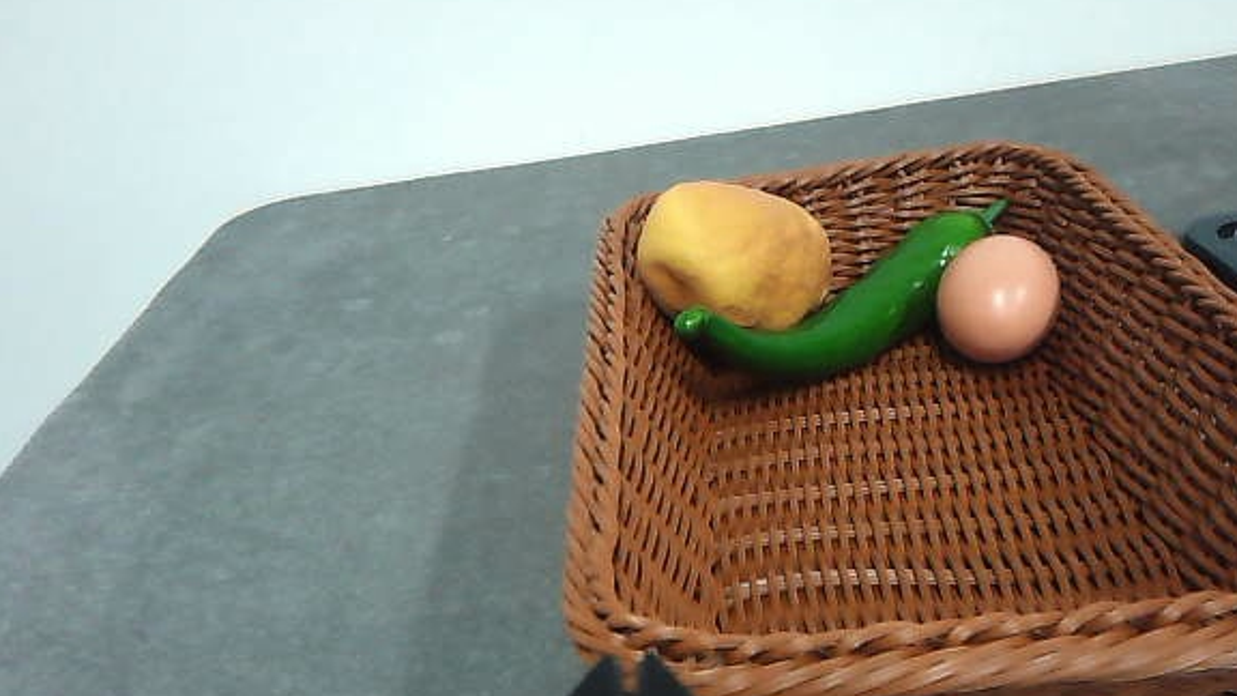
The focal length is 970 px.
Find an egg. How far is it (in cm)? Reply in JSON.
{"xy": [995, 295], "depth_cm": 35.3}
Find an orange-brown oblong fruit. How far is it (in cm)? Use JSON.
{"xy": [731, 252], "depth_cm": 35.2}
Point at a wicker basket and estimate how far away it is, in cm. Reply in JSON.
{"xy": [636, 559], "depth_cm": 25.0}
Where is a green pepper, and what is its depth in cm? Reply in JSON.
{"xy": [838, 321], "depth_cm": 37.4}
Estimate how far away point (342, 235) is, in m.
0.650
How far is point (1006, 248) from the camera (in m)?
0.362
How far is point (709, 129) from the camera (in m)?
0.712
